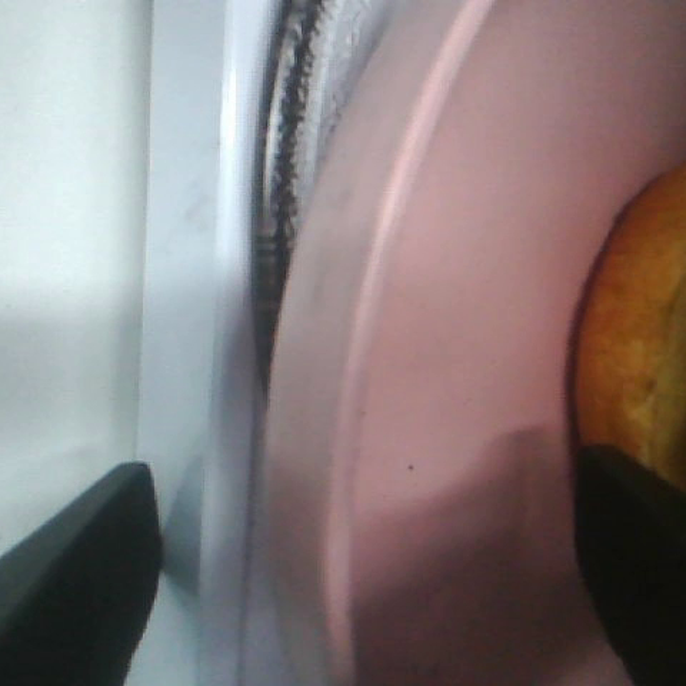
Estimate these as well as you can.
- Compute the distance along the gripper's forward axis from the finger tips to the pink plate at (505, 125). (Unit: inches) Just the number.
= 0.9
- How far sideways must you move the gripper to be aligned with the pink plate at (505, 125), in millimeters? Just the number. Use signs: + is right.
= +25
